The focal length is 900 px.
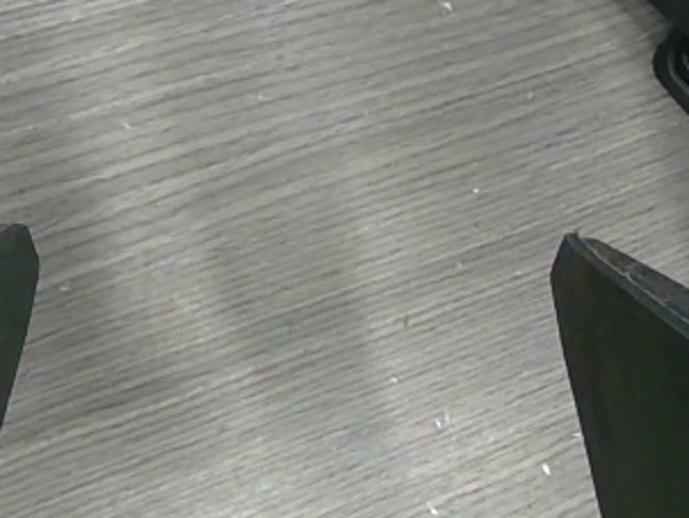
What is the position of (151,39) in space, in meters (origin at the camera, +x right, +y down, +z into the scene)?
(-0.050, -0.056, 0.223)

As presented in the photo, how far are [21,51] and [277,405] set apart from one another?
10.9 cm

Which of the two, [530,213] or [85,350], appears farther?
[530,213]

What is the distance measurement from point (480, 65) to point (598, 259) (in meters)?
0.131

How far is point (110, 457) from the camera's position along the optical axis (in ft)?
0.720

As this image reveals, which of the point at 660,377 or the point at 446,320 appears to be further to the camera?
the point at 446,320

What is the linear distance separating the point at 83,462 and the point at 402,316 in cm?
8.8

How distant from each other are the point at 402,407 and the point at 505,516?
0.041m

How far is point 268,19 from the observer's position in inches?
9.16

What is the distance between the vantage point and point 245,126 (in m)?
0.230

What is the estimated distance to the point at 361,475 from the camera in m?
0.239

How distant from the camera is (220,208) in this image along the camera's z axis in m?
0.228

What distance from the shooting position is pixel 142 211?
0.729 feet

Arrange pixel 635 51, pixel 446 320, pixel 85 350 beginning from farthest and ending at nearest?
pixel 635 51, pixel 446 320, pixel 85 350

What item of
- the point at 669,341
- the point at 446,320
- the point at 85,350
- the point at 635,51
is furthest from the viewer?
the point at 635,51

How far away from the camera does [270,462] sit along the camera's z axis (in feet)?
0.759

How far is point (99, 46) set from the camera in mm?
219

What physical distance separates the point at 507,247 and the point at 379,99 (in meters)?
0.055

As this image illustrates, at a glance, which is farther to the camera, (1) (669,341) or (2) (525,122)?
(2) (525,122)

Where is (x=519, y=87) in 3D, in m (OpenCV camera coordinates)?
(0.050, -0.049, 0.255)

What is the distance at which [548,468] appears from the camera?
10.03 inches

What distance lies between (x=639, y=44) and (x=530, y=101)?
0.139 feet

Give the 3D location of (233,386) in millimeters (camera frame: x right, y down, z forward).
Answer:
(-28, 31, 229)
